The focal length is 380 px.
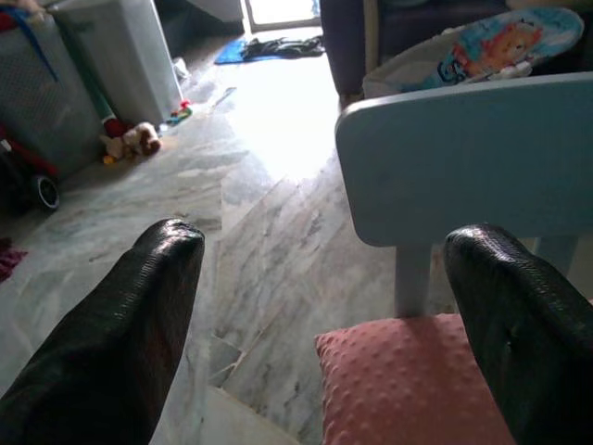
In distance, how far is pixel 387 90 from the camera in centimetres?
127.2

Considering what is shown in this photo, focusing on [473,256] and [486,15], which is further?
[486,15]

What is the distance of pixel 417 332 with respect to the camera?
48.7 cm

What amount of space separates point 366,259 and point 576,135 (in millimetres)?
669

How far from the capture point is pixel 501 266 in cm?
7.8

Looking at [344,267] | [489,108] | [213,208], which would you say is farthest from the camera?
[213,208]

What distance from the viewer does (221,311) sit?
965mm

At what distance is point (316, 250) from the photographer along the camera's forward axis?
1060 millimetres

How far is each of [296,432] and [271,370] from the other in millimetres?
139

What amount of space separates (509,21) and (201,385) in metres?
1.44

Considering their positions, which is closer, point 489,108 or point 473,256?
point 473,256

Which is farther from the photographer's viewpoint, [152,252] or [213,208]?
[213,208]

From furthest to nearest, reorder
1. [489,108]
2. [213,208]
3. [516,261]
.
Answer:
[213,208]
[489,108]
[516,261]

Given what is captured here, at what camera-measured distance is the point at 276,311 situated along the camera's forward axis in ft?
3.11

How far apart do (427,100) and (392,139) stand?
50 mm

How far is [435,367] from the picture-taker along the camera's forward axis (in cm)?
44.4

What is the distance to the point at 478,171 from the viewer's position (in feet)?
1.34

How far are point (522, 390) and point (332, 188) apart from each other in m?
1.17

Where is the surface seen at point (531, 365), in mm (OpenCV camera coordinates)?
(40, 25, 67)

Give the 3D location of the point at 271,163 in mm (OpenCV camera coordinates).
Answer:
(-119, -219, 1370)

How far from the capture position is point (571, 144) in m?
0.39

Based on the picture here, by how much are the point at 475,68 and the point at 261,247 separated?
3.026 feet

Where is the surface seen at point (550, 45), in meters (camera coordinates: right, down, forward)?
(0.716, -0.521, 1.105)
